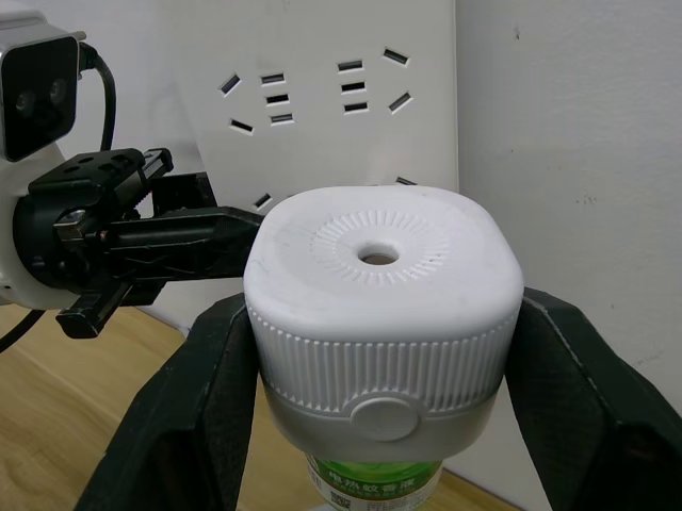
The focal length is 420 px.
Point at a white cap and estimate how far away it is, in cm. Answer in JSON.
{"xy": [382, 356], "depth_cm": 7.1}
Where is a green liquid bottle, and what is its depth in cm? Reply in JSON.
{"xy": [354, 487], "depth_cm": 10.0}
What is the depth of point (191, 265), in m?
0.154
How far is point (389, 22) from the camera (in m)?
0.116
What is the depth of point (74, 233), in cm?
14.8
